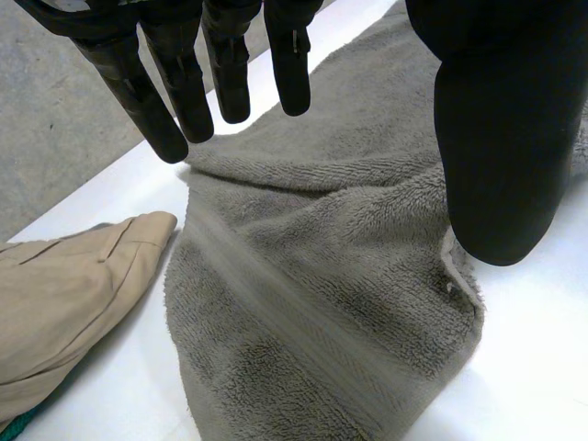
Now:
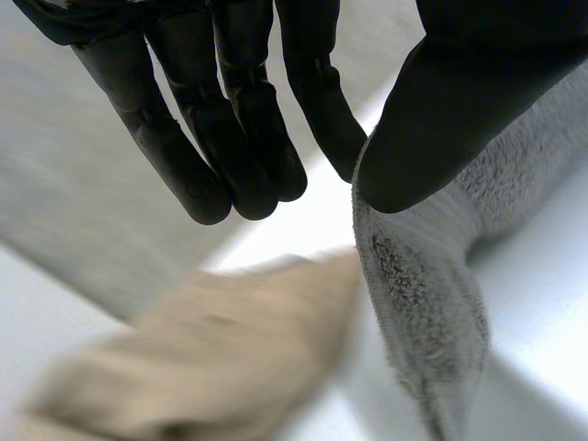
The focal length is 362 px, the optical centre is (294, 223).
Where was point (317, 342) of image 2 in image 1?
[97, 301]
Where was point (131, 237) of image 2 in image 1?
out of view
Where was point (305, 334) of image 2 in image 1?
[84, 294]
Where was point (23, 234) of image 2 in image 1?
out of view
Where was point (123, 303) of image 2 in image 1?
out of view
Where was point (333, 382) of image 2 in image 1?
[116, 345]
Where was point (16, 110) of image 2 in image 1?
out of view
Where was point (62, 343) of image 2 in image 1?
out of view
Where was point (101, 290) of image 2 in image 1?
out of view
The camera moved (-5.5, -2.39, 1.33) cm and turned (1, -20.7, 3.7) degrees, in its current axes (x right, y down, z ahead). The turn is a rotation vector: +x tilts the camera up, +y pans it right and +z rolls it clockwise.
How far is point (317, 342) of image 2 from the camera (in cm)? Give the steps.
In image 1: (97, 301)
Lens distortion: small
Corrected for the turn = (97, 301) rotated by (-1, 20.7, -3.7) degrees = (248, 306)
Parallax in x = 248 - 317 = -69 px
Pixels from centre = 248 - 294 = -46 px
Depth = (focal length * move right - pixels from centre * move ahead) / parallax = (362 * (-5.5) - (-46) * 1.33) / (-69) = (-1991 - (-61.18)) / (-69) = -1929.82 / (-69) = 28.0 cm
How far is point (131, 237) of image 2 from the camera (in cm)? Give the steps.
In image 1: out of view, so can't triangulate
Estimated depth ≈ 65.3 cm
